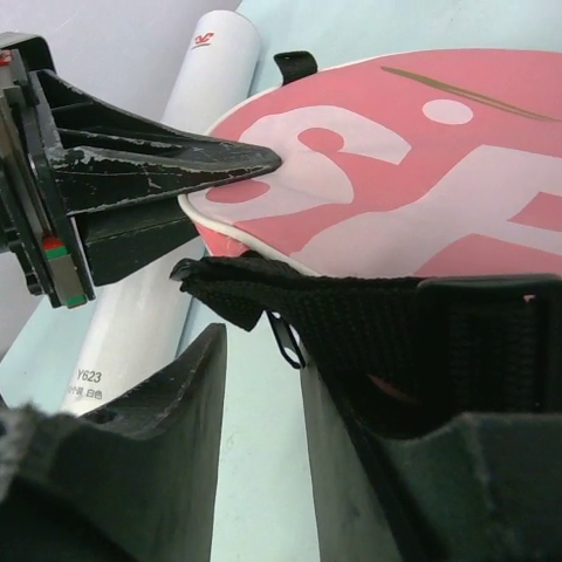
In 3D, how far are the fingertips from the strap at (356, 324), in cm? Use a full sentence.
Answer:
The gap between the jaw tips and the strap at (356, 324) is about 6.5cm.
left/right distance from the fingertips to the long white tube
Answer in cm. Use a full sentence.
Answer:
The off-center distance of the long white tube from the gripper centerline is 8.7cm left.
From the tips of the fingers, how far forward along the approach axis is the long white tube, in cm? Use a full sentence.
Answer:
The approach-axis offset between the TCP and the long white tube is 8.1cm.
